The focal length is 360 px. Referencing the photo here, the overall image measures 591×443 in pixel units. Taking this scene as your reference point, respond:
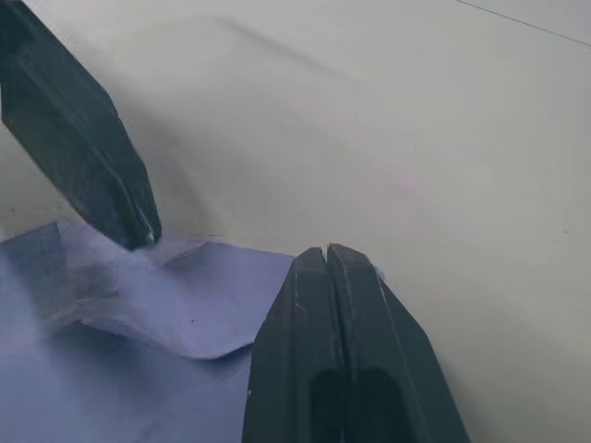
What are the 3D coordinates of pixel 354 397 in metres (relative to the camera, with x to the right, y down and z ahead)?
(0.009, 0.029, 0.058)

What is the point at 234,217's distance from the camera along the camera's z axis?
0.121 metres

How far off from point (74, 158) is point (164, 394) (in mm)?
59

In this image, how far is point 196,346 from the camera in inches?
3.51

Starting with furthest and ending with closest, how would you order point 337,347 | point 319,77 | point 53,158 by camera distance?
1. point 319,77
2. point 53,158
3. point 337,347

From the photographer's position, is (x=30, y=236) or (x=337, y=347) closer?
(x=337, y=347)

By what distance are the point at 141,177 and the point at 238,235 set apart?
3.6 centimetres

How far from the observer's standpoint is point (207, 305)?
3.74 inches

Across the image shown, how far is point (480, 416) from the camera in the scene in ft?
0.256

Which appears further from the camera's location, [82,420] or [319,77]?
[319,77]

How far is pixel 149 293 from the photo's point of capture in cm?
9.8

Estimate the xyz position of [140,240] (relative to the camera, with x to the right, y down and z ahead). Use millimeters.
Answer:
(-41, 6, 95)

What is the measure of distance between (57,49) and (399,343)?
9.9cm

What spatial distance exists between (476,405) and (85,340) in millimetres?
95

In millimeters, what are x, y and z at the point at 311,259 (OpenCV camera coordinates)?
(3, 9, 80)

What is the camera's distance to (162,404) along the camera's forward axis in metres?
0.082

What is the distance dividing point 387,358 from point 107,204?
73mm

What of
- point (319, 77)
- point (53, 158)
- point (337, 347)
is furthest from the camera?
point (319, 77)

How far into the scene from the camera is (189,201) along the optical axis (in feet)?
0.412

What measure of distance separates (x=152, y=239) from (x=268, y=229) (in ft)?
0.115

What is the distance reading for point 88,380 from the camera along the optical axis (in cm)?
8.5

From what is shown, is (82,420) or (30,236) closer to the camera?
(82,420)

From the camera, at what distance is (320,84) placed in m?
0.169
